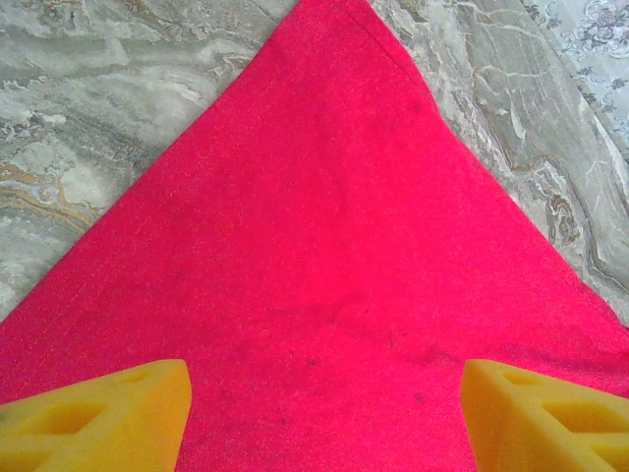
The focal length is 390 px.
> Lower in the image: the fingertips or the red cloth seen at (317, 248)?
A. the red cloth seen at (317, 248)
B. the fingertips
B
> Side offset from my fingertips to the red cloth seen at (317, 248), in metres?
0.003 m left
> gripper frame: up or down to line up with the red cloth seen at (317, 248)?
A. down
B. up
A
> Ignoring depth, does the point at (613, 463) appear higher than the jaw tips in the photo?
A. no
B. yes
A
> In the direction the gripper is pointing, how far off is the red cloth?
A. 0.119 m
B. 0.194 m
A
